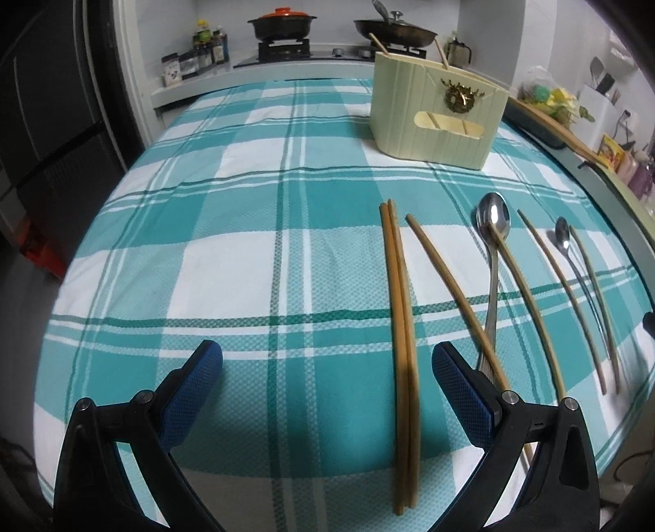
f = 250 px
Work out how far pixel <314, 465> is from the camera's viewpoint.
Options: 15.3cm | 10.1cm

10.1cm

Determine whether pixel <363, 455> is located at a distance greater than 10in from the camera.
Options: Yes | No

No

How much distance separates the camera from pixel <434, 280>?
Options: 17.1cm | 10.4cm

17.1cm

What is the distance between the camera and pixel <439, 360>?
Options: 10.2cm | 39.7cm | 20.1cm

10.2cm

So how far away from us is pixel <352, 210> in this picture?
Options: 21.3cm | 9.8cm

21.3cm

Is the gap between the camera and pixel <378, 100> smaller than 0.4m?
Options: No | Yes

Yes

